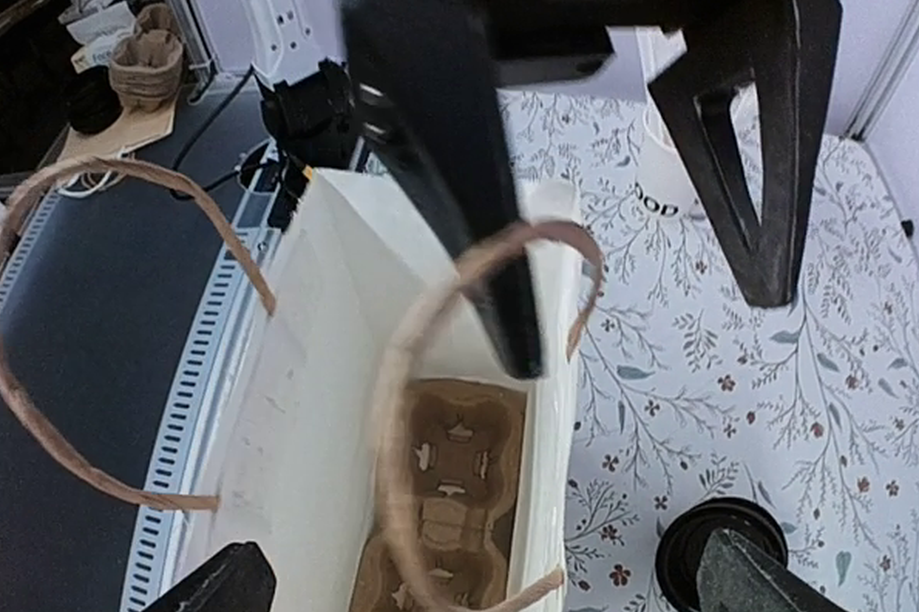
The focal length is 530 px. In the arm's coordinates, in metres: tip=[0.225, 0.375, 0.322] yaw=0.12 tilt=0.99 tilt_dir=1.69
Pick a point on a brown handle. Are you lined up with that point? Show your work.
Brown handle: pixel (481, 261)
Where the gripper would land, going straight down: (479, 590)
Error right in the image: about 0.001 m
Error up in the image: about 0.048 m
Image right, in the arm's axes = (cos(yaw), sin(yaw)) = (cos(0.12), sin(0.12)) = (0.993, 0.120)
Image up, in the arm's axes = (-sin(yaw), cos(yaw)) = (-0.120, 0.993)
Move = error right * image right + error up * image up = 0.001 * (0.993, 0.120) + 0.048 * (-0.120, 0.993) = (-0.005, 0.048) m
Target = tip + move = (0.225, 0.375) + (-0.005, 0.048) = (0.220, 0.423) m
Length of the move = sqrt((-0.005)^2 + 0.048^2) = 0.048 m
Lined up (within 0.02 m)? 0.048 >= 0.02, so no
